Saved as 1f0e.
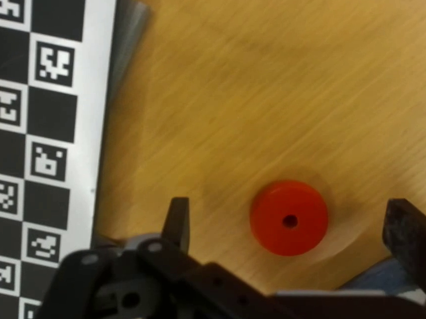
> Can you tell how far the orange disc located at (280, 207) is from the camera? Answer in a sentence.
It's roughly 0.168 meters from the lens.
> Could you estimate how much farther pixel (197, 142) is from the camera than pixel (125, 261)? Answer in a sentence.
It's 0.055 meters farther away.
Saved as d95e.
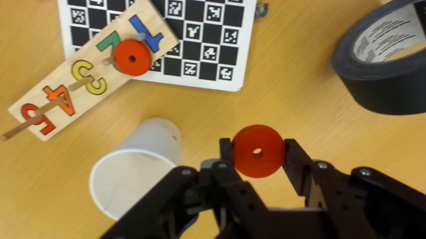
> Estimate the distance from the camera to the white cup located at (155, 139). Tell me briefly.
Roughly 0.247 meters.
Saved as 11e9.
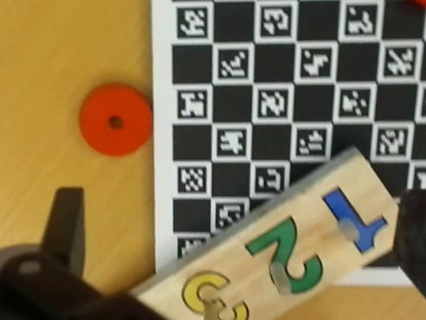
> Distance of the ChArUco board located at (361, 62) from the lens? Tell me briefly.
Roughly 0.293 meters.
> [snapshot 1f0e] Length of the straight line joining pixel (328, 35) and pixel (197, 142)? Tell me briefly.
Looks like 0.074 meters.
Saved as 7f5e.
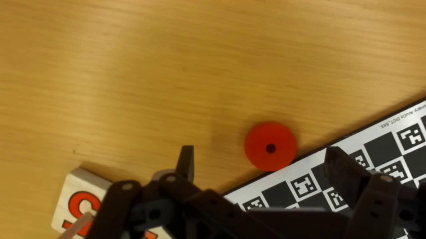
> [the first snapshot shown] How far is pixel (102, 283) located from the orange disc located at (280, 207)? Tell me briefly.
Around 0.092 meters.
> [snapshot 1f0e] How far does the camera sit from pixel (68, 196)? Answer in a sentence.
That's 0.156 meters.
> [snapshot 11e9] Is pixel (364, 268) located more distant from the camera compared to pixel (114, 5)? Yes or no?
yes
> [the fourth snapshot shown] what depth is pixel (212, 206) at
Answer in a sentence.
I'd estimate 0.089 meters.
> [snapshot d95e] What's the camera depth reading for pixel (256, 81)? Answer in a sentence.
That's 0.298 meters.
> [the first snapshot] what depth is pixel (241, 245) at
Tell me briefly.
About 0.185 meters from the camera.
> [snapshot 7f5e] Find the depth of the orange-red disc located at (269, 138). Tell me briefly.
0.171 meters.
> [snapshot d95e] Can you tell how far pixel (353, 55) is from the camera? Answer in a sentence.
That's 0.254 meters.
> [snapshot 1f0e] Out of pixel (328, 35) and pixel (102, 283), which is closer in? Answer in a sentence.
Pixel (102, 283) is nearer.
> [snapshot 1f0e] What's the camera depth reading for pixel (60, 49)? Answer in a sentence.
Pixel (60, 49) sits about 0.140 meters away.
